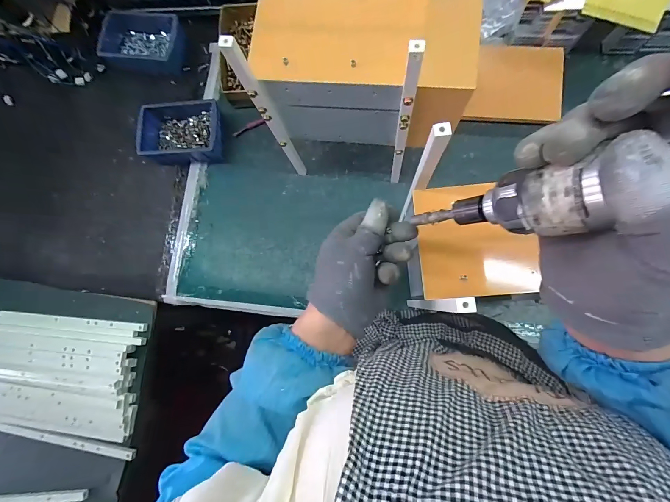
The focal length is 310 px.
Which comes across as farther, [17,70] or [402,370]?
[17,70]

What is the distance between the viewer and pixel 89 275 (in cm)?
59.3

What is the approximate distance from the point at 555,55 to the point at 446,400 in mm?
599

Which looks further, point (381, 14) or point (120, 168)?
point (120, 168)

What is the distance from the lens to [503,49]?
0.537 meters

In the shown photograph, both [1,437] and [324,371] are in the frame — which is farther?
[1,437]

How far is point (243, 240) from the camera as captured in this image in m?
0.543

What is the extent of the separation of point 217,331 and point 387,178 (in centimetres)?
82.6

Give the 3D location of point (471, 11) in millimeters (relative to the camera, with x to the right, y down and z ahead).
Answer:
(129, -229, 296)

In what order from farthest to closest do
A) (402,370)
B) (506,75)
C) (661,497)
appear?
(506,75), (402,370), (661,497)

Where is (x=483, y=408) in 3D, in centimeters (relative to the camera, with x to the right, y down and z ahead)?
(9.7, 10.4, 20.4)

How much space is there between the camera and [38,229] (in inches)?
24.54

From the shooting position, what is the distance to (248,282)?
53.0 centimetres

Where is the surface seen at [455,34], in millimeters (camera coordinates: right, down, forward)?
(114, -206, 295)

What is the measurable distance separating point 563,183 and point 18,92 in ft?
3.309

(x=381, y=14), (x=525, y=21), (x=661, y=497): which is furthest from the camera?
(x=525, y=21)

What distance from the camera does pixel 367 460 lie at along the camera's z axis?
167 mm

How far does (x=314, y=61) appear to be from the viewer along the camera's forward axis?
312 mm

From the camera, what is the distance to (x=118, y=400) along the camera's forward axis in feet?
1.648

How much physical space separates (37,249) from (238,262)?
0.430 meters

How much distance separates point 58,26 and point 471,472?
887mm

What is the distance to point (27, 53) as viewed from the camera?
2.048ft

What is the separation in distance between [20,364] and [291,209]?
21.35 inches
